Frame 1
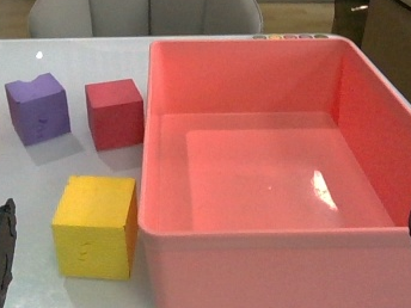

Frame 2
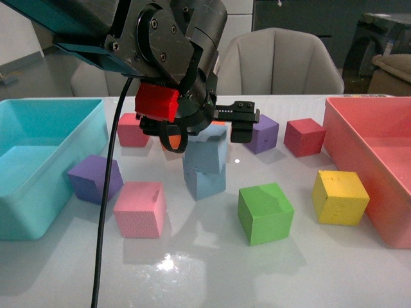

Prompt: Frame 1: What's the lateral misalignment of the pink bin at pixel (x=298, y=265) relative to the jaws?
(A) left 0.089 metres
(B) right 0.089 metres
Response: B

